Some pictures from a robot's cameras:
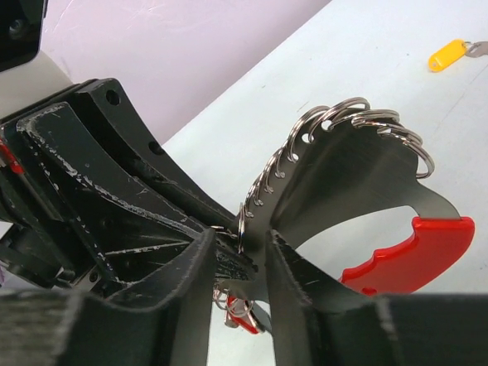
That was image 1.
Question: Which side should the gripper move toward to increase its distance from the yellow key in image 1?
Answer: Left.

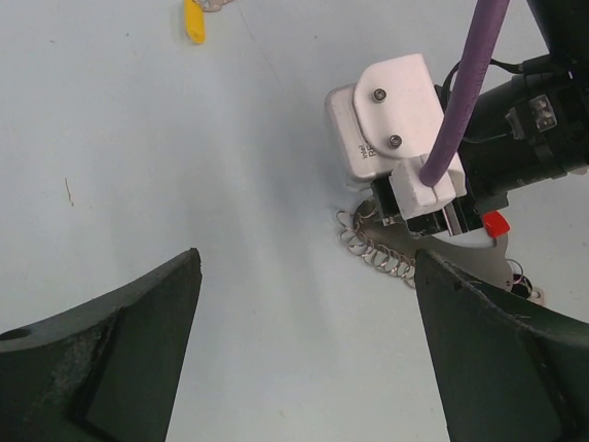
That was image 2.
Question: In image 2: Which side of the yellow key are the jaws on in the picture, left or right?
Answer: Right.

